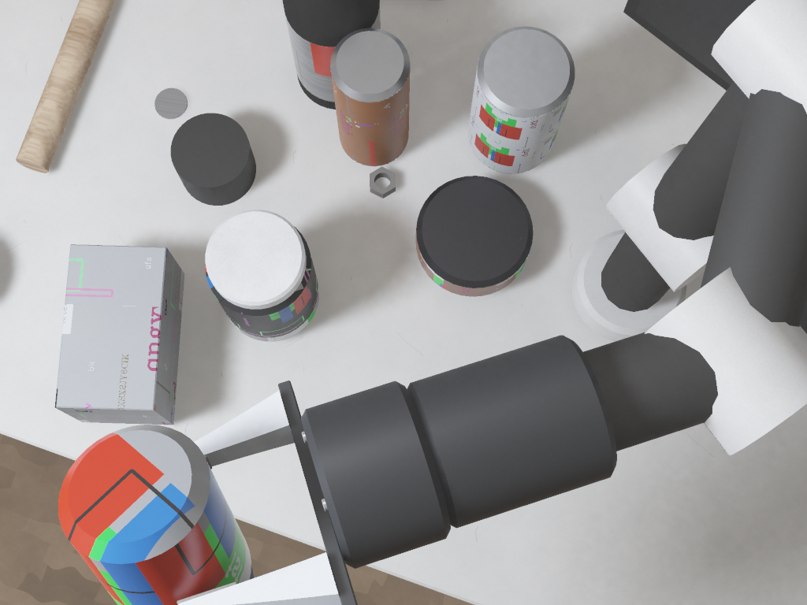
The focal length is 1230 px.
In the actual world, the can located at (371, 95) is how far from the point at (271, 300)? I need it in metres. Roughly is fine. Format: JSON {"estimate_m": 0.15}
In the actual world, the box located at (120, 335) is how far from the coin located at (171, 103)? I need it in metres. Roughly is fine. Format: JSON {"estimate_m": 0.21}
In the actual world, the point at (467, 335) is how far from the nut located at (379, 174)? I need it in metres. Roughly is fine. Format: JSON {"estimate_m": 0.14}
